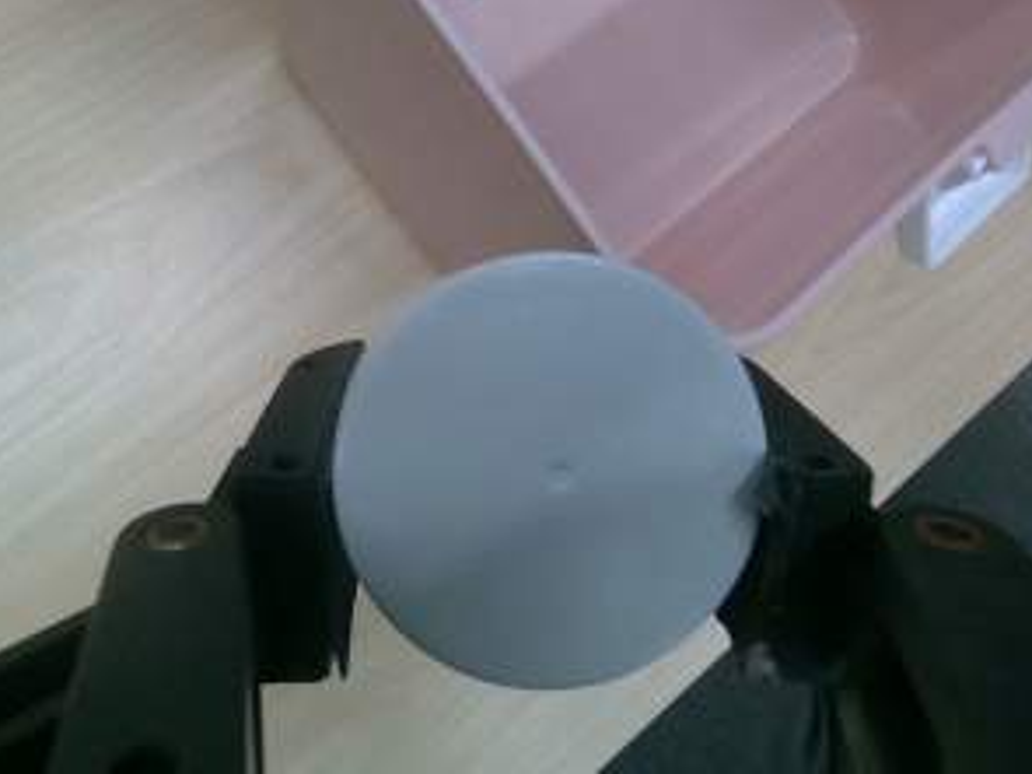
the pink box vs the pale round disc nearer camera ... The pale round disc.
gripper opening for the pale round disc ... 4.3 cm.
